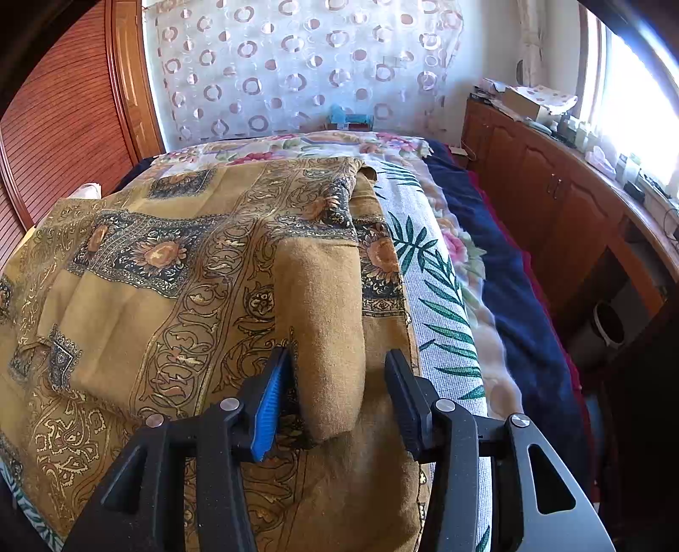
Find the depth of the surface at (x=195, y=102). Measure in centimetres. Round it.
142 cm
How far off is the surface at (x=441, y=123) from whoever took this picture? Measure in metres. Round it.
1.58 m
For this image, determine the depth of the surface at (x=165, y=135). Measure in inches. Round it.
63 in
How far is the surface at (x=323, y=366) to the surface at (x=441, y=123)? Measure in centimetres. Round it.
210 cm
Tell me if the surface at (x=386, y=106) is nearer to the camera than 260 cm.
yep
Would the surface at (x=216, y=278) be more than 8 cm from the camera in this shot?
yep
